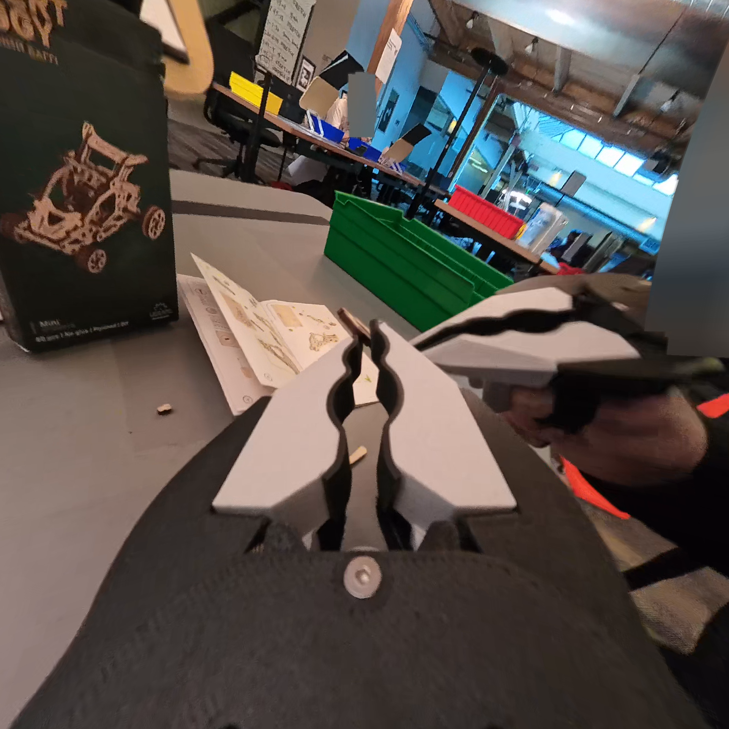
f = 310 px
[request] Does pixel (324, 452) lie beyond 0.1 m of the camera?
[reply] no
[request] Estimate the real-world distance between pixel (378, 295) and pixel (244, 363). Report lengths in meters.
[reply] 0.317 m
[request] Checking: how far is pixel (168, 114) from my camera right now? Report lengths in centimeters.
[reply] It's about 405.9 cm away.
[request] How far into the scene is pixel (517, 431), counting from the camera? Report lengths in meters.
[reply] Close to 0.210 m.
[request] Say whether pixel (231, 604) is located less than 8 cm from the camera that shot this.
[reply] yes
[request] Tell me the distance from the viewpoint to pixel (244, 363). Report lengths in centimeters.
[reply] 22.6 cm from the camera.
